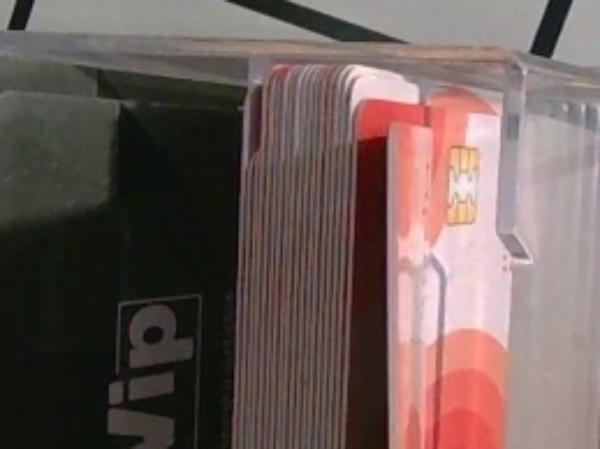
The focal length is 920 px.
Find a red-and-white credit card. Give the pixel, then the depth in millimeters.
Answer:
[459, 329], 126 millimeters

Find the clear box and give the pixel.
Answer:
(575, 306)

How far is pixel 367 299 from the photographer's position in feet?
0.364

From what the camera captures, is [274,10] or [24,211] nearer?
[24,211]

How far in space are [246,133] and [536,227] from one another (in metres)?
0.061

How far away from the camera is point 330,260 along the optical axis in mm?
112

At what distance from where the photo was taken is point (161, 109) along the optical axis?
0.126m

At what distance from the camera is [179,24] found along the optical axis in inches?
6.97

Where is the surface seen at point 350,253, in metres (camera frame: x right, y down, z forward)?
(0.006, 0.003, 0.111)

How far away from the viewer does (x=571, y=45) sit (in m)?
0.156

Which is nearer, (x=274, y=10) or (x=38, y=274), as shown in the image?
(x=38, y=274)

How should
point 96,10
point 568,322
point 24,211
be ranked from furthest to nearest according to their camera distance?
point 96,10 → point 568,322 → point 24,211

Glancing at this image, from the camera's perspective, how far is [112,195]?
4.91 inches

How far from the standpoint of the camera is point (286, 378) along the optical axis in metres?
0.115

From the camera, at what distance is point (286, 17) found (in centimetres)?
17.1

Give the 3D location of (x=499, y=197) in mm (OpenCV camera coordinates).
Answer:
(29, -4, 131)

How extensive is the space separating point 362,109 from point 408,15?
0.060 m

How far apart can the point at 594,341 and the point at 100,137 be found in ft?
0.290

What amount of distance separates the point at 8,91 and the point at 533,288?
0.088 m
